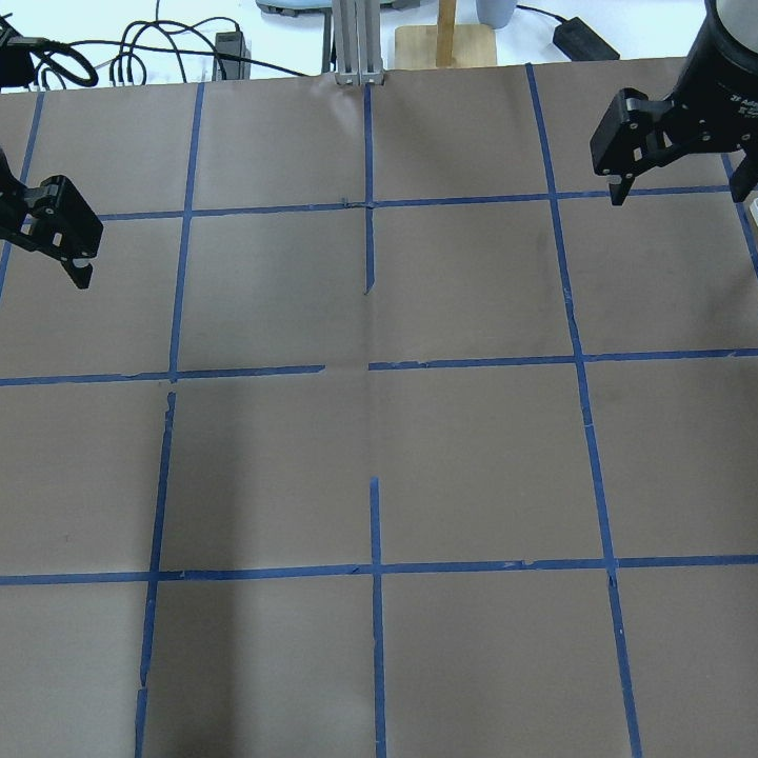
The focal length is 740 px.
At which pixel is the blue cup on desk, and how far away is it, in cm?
(496, 14), 117.9 cm
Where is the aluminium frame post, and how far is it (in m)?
(358, 55), 1.018 m
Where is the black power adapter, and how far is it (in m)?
(573, 37), 1.160 m
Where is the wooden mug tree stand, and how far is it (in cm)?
(445, 44), 114.9 cm
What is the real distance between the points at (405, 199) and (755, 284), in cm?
44.9
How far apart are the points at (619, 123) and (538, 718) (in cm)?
55.0
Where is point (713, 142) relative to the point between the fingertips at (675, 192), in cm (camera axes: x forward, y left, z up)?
-7.5, 0.7, 1.4
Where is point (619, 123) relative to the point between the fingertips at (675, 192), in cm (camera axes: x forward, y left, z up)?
-8.5, 7.4, 2.4
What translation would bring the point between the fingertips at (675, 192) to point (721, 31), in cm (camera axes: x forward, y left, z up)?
-14.8, 3.8, 5.5
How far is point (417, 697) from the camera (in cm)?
72.7
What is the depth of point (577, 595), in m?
0.766
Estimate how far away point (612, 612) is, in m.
0.754
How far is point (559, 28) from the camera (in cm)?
118.8
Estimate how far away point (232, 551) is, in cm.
80.0
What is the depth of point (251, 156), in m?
1.032
